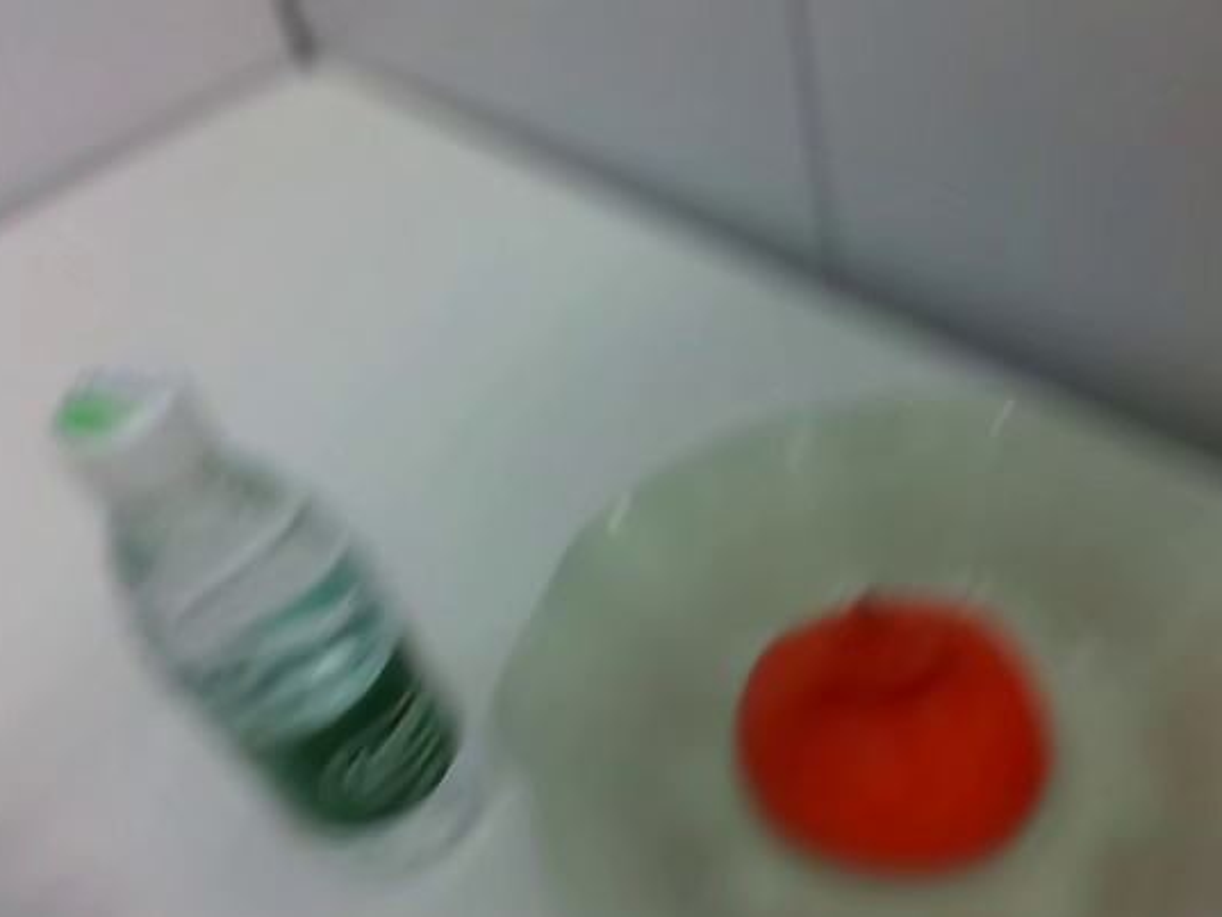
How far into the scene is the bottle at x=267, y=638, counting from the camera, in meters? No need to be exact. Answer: 0.34
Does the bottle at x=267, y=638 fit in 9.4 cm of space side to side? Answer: Yes.
